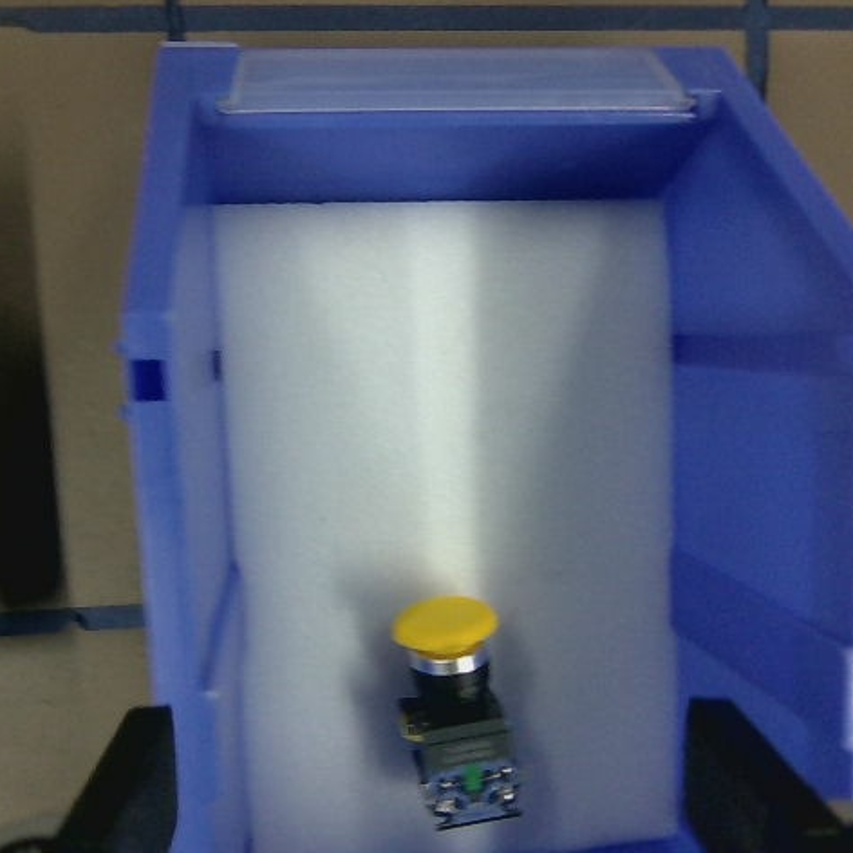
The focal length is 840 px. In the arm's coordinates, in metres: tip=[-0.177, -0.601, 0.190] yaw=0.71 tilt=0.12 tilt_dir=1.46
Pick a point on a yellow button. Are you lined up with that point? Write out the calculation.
Yellow button: at (441, 628)
Going straight down, the gripper lands at: (357, 558)
Gap right in the picture ≈ 0.028 m
Gap up in the picture ≈ -0.023 m
Picture right, in the arm's axes = (cos(yaw), sin(yaw)) = (cos(0.71), sin(0.71)) = (0.758, 0.652)
Picture up, in the arm's axes = (-sin(yaw), cos(yaw)) = (-0.652, 0.758)
Move = gap right × picture right + gap up × picture up = 0.028 × (0.758, 0.652) + (-0.023) × (-0.652, 0.758) = (0.036, 0.001) m
Target = tip + move = (-0.177, -0.601) + (0.036, 0.001) = (-0.141, -0.600) m
Distance to move = √(0.036² + 0.001²) = 0.036 m
Lined up (within 0.02 m)? 0.036 ≥ 0.02, so no
